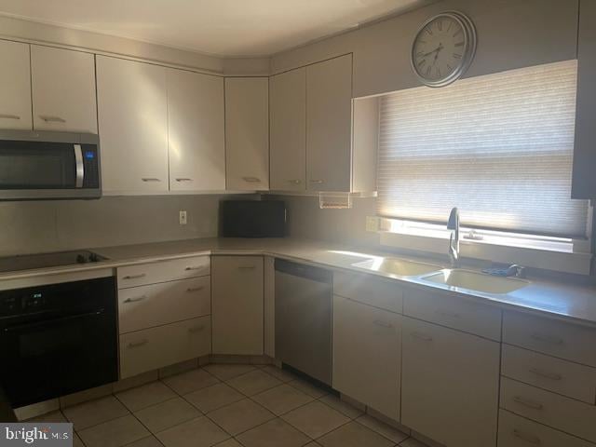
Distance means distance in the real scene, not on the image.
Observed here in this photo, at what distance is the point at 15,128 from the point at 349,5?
201 centimetres

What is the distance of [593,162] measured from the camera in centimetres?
183

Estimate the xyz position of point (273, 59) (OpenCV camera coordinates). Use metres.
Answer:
(-0.19, -1.25, 3.38)

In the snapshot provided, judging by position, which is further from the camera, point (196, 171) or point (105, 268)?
point (196, 171)

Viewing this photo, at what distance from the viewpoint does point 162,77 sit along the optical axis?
3123mm

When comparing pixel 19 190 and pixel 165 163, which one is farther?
pixel 165 163

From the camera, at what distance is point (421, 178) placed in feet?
9.34

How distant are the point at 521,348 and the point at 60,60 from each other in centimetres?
292

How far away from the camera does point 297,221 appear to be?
147 inches

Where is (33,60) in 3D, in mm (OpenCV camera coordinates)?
(-1543, -955, 2600)

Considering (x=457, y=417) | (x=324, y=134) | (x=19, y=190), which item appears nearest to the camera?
(x=457, y=417)

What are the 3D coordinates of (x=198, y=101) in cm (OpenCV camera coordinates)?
(-74, -90, 331)

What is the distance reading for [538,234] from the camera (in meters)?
2.30

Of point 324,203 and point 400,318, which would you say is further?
point 324,203

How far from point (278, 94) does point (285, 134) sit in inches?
12.3

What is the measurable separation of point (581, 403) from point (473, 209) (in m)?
1.20

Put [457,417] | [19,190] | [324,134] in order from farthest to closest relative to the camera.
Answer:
[324,134]
[19,190]
[457,417]

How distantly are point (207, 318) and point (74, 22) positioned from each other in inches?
81.0

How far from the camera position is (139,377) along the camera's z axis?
2.93m

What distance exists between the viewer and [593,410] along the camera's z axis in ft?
5.32

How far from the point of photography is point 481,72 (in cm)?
217

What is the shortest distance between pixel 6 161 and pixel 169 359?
156cm

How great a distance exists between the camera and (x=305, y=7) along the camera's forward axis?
244 centimetres
